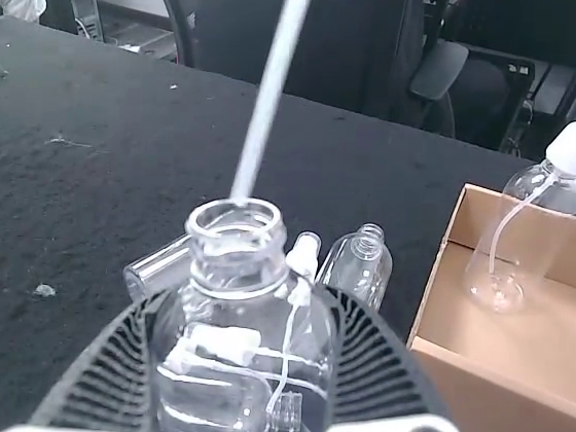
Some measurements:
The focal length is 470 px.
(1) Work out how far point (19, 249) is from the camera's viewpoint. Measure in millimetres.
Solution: approximately 373 millimetres
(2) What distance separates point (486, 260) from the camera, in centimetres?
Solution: approximately 36.3 centimetres
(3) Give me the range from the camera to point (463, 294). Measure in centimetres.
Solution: approximately 37.5 centimetres
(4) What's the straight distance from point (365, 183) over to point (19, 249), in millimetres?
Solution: approximately 322 millimetres
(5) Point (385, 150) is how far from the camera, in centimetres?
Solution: approximately 52.6 centimetres
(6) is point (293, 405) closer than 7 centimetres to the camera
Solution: no
